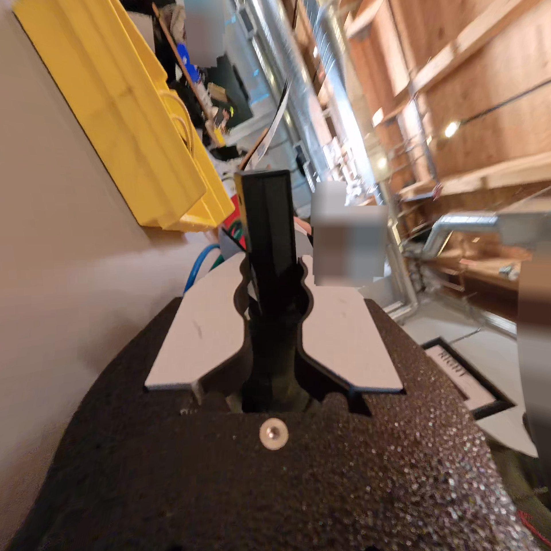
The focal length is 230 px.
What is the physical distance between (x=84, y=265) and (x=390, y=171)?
4.137 m

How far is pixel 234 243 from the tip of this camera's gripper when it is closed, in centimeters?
4.4

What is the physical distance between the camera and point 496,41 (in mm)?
2101

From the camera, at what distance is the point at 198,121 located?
3.641m

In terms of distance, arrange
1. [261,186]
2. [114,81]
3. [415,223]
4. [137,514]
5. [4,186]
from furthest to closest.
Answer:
[415,223] > [114,81] > [4,186] > [261,186] > [137,514]

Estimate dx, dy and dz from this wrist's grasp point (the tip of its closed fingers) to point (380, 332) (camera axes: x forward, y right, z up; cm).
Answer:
(-6.5, 3.5, -3.0)

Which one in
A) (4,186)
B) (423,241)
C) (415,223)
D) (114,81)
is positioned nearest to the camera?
(4,186)

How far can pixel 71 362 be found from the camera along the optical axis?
145mm

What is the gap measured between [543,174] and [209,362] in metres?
3.019

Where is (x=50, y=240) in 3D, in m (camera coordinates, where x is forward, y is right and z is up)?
(0.170, -0.166, 0.026)

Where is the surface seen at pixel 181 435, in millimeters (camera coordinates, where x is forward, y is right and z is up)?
(49, -20, -34)

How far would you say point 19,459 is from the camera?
0.343ft

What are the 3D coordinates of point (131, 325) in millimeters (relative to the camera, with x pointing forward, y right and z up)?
(207, -128, -45)

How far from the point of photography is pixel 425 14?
8.460ft

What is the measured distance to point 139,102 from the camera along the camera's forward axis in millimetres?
264

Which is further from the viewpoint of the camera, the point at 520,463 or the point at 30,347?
the point at 520,463

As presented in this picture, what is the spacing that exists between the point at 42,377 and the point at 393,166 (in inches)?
189.46

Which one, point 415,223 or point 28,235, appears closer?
point 28,235

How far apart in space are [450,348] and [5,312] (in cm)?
93.5

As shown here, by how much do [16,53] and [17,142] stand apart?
0.135 meters

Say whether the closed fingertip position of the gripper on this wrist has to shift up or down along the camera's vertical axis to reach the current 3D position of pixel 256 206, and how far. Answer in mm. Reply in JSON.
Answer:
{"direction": "up", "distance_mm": 24}

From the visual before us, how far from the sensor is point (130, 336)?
0.654ft

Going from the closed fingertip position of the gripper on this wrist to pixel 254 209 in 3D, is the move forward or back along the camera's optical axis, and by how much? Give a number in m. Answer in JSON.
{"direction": "back", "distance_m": 0.027}

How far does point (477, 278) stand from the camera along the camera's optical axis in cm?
330.1

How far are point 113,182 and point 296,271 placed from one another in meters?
0.289

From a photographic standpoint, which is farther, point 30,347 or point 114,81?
point 114,81

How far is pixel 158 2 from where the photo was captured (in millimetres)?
2523
